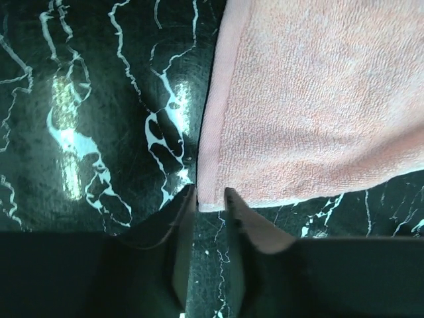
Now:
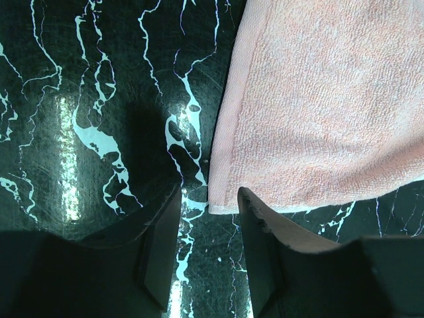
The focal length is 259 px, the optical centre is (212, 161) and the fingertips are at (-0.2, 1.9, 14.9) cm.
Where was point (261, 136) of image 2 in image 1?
[249, 134]
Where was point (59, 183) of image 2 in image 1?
[40, 186]
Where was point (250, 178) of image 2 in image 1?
[239, 176]
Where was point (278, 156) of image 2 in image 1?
[267, 153]
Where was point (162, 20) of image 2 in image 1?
[136, 13]
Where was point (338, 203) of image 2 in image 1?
[328, 195]
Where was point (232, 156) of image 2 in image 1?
[220, 155]
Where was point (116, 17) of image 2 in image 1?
[85, 12]
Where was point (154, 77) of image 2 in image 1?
[130, 75]
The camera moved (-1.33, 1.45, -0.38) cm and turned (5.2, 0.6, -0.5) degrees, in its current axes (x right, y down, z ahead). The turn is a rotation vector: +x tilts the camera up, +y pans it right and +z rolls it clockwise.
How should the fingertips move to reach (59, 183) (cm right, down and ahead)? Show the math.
Match in image 1: (40, 186)
Lens distortion: small
Without the rotation = (40, 186) rotated by (-5.2, -0.6, 0.5) degrees = (33, 209)
Shift in x = 33 - 59 = -26 px
Pixels from centre = 33 - 212 = -179 px
Depth = (focal length * move right - pixels from centre * move ahead) / shift = (259 * (-1.33) - (-179) * (-0.38)) / (-26) = (-344.47 - 68.02) / (-26) = -412.49 / (-26) = 15.9 cm
Right of the camera = (x - centre x) * depth / focal length = (59 - 212) * 15.9 / 259 = -9.4 cm
Down from the camera = (y - centre y) * depth / focal length = (183 - 161) * 15.9 / 259 = 1.4 cm
From the fingertips = (right, down, depth) - fingertips = (-9.4, 1.4, 15.9) - (-0.2, 1.9, 14.9) = (-9.2, -0.5, 1.0) cm
Between the fingers? no
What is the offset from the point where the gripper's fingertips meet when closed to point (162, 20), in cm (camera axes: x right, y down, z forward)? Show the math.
Match in image 1: (136, 13)
Lens distortion: small
Without the rotation = (136, 13) rotated by (-5.2, -0.6, 0.5) degrees = (138, 42)
Shift in x = 138 - 162 = -24 px
Pixels from centre = 138 - 212 = -74 px
Depth = (focal length * move right - pixels from centre * move ahead) / shift = (259 * (-1.33) - (-74) * (-0.38)) / (-24) = (-344.47 - 28.12) / (-24) = -372.59 / (-24) = 15.5 cm
Right of the camera = (x - centre x) * depth / focal length = (162 - 212) * 15.5 / 259 = -3.0 cm
Down from the camera = (y - centre y) * depth / focal length = (20 - 161) * 15.5 / 259 = -8.4 cm
From the fingertips = (right, down, depth) - fingertips = (-3.0, -8.4, 15.5) - (-0.2, 1.9, 14.9) = (-2.8, -10.3, 0.6) cm
Between the fingers? no
